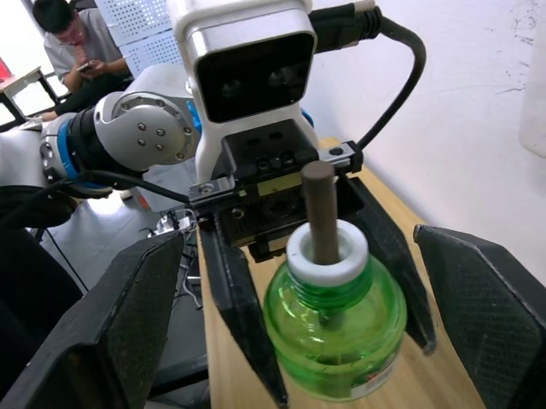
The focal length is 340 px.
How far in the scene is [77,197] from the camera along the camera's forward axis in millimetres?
267

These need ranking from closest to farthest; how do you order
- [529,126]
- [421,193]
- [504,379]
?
[504,379] → [529,126] → [421,193]

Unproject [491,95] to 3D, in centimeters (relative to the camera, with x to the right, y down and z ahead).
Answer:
(16.2, -8.4, 24.5)

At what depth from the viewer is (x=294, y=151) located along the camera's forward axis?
0.442 feet

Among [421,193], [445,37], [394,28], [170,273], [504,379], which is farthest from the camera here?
[421,193]

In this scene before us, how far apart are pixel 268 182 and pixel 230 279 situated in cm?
4.1

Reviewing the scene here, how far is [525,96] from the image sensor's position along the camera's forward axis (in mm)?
205

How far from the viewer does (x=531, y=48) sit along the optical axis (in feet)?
0.666

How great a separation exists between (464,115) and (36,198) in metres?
0.351

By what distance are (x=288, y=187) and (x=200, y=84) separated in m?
0.053

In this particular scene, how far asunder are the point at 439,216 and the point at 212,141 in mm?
329

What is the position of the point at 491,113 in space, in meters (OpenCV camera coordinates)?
(0.167, -0.072, 0.252)

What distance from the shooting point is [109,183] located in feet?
0.833

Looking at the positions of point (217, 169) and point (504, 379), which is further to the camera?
point (217, 169)

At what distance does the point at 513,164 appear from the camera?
0.816 ft

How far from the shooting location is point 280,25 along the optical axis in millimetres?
103

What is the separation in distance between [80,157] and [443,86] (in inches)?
12.08

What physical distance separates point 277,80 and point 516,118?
7.92 inches

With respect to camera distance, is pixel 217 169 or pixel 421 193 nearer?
pixel 217 169

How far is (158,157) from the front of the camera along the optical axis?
23.9 centimetres

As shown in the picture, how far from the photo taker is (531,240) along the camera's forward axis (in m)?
0.258

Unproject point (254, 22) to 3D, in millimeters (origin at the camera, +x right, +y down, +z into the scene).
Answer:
(-6, -58, 103)

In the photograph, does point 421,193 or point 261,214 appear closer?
point 261,214
